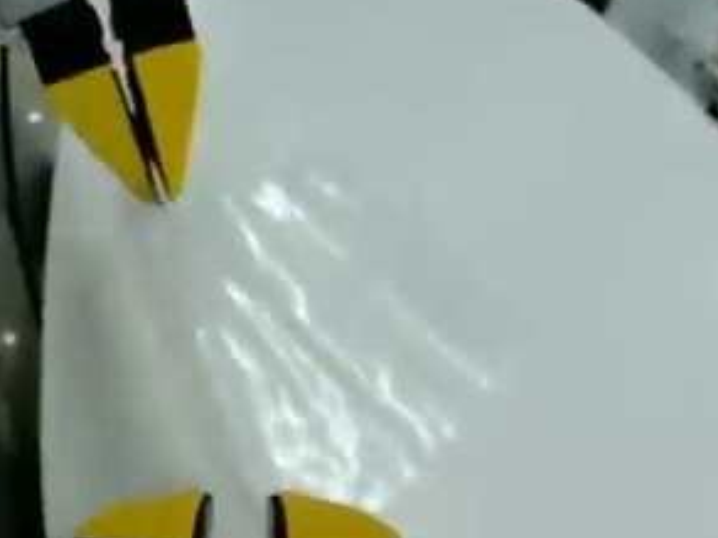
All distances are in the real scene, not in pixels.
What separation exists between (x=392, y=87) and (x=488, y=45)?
259 millimetres

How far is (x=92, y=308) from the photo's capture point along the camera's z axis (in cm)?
20.5

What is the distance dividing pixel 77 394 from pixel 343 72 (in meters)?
0.339

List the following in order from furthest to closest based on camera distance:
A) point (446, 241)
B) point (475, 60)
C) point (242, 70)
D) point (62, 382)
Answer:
point (475, 60) > point (242, 70) > point (446, 241) > point (62, 382)

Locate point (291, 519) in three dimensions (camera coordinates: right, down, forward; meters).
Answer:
(-0.011, 0.049, 0.093)

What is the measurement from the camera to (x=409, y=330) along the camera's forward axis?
0.265 m

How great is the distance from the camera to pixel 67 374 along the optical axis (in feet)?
0.600

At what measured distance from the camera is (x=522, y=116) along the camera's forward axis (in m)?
0.492

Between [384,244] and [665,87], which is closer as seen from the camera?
[384,244]

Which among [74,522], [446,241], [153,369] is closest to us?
[74,522]

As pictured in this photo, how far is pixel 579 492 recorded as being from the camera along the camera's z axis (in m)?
0.240

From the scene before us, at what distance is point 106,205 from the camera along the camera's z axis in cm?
24.4

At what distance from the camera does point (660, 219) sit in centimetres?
47.7

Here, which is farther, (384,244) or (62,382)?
(384,244)

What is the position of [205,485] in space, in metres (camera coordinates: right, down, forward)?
(-0.054, 0.083, 0.180)

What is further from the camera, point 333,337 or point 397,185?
point 397,185

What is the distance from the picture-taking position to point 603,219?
0.423m

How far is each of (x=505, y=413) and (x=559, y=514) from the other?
0.202 feet

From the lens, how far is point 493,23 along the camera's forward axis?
0.697 m

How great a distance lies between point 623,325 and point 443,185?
0.544 feet

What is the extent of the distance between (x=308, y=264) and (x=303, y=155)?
0.090 m

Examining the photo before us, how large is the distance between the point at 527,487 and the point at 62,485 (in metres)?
0.206

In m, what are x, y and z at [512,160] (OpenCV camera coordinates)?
(0.133, -0.088, 0.424)
